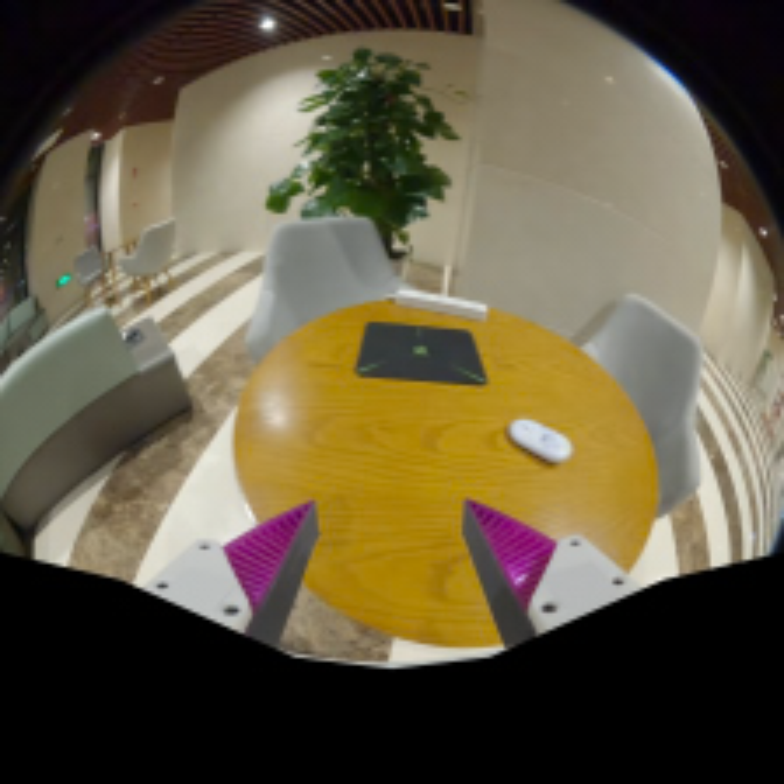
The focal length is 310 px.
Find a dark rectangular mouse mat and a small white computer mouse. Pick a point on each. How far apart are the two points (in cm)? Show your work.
Dark rectangular mouse mat: pixel (425, 351), depth ~ 62.1 cm
Small white computer mouse: pixel (540, 439), depth ~ 42.4 cm
Gap in the image plane ~ 22.1 cm
Depth gap = 62.1 - 42.4 = 19.7 cm
Total distance = sqrt(gap in the image plane**2 + depth gap**2) = sqrt(22.1**2 + 19.7**2) = 29.6 cm
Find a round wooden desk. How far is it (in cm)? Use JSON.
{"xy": [351, 439], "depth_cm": 43.4}
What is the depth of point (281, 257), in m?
1.131
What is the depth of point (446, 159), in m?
2.813
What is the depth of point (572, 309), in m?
1.143
